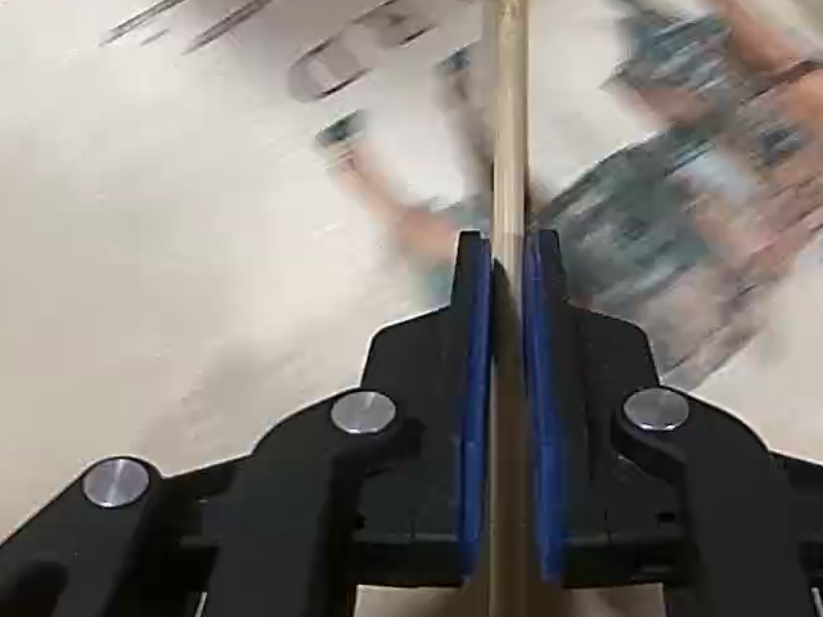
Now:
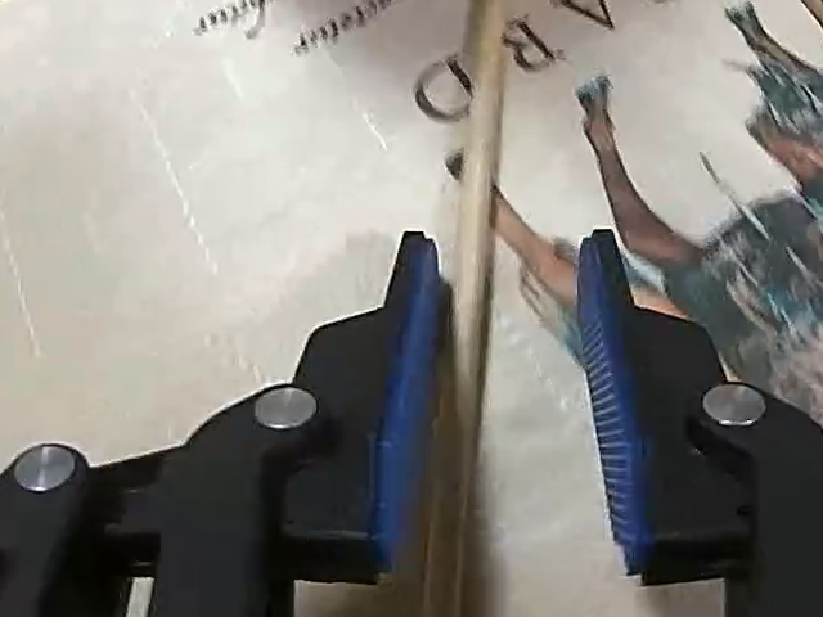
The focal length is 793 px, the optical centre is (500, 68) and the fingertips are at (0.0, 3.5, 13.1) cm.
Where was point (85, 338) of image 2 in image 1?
[20, 332]
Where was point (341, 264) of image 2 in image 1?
[235, 244]
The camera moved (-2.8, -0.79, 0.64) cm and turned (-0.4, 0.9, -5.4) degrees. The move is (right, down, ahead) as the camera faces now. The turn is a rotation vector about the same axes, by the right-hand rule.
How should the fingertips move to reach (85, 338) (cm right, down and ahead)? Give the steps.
Match in image 1: (20, 332)
Lens distortion: too large to triangulate
Depth ≈ 12.0 cm
Right of the camera ≈ -7.3 cm
Down from the camera ≈ 4.8 cm
Offset = (right, down, depth) - fingertips = (-7.3, 4.8, 12.0) - (0.0, 3.5, 13.1) = (-7.3, 1.3, -1.1) cm
Between the fingers? no
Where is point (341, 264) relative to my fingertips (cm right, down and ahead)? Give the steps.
Match in image 1: (235, 244)
Lens distortion: too large to triangulate
Depth ≈ 13.0 cm
Right of the camera = (x - centre x) * depth / focal length = (341 - 500) * 13.0 / 793 = -2.6 cm
Down from the camera = (y - centre y) * depth / focal length = (264 - 68) * 13.0 / 793 = 3.2 cm
Offset = (right, down, depth) - fingertips = (-2.6, 3.2, 13.0) - (0.0, 3.5, 13.1) = (-2.6, -0.3, -0.1) cm
Between the fingers? maybe
